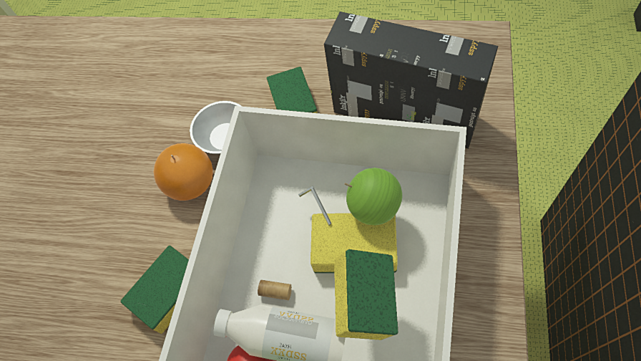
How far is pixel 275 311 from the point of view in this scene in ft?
1.97

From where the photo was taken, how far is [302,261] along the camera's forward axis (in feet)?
2.38

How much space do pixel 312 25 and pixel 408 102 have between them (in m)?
0.28

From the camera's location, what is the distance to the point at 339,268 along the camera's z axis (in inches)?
23.40

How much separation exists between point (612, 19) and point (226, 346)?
184.7 centimetres

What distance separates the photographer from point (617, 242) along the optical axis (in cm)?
102.5

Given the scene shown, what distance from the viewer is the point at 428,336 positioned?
0.66 metres

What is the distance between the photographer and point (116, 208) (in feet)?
2.61

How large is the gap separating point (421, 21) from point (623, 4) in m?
1.42

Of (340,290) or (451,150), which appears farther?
(451,150)

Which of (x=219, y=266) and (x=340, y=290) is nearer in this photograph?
(x=340, y=290)

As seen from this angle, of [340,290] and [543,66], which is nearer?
[340,290]

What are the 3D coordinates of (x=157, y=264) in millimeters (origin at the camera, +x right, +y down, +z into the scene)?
(-217, 112, 710)

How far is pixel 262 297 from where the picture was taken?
0.71 metres

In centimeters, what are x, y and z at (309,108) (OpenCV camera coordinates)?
(-1.6, -10.7, 79.1)

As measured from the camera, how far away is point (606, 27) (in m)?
1.88

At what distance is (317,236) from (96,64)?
0.53m
